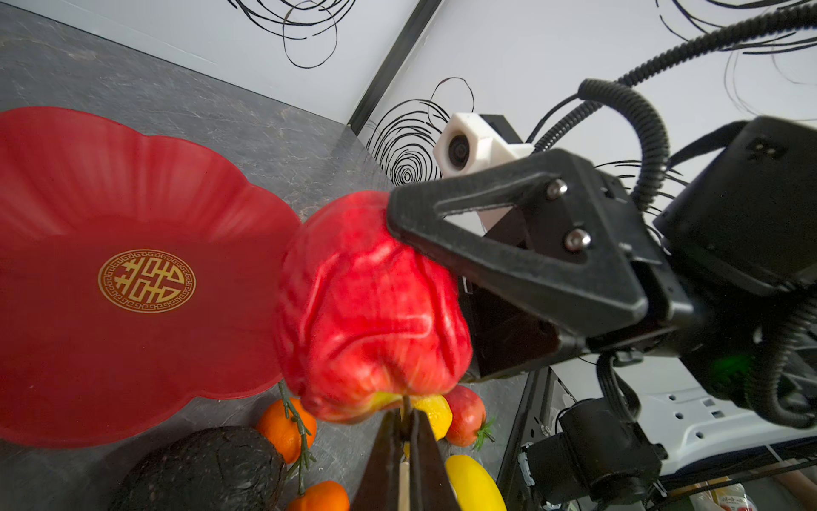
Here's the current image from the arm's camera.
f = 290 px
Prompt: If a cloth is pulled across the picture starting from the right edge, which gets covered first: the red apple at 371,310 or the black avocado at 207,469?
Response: The red apple

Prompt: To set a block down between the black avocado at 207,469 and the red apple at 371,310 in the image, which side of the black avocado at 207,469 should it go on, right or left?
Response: Right

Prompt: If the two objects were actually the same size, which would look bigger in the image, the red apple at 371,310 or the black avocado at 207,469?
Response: The red apple

